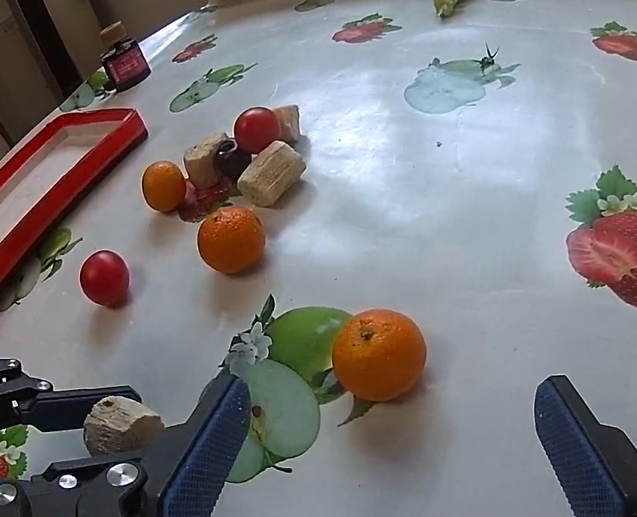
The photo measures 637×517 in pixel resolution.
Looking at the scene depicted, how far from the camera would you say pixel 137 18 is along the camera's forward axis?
189.8 cm

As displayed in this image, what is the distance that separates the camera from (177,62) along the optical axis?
1.877ft

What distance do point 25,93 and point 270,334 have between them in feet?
7.92

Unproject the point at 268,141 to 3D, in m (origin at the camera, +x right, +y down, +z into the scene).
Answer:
(-0.033, -0.073, 0.283)

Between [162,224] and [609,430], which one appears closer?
[609,430]

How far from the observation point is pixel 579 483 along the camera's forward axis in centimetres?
7.8

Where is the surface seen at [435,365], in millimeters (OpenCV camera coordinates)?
(46, 43, 177)

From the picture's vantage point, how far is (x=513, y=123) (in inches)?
10.54

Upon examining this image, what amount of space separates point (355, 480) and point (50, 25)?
7.311 feet

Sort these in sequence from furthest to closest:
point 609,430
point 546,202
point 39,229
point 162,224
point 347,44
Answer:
point 347,44, point 39,229, point 162,224, point 546,202, point 609,430

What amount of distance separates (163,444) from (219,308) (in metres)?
0.15

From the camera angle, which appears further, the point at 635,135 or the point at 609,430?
the point at 635,135

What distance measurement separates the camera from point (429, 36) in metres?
0.39

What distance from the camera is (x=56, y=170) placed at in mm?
447

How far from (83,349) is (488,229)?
23.9 centimetres

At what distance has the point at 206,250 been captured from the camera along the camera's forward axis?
0.24m

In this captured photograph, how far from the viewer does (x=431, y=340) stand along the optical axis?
0.607 ft

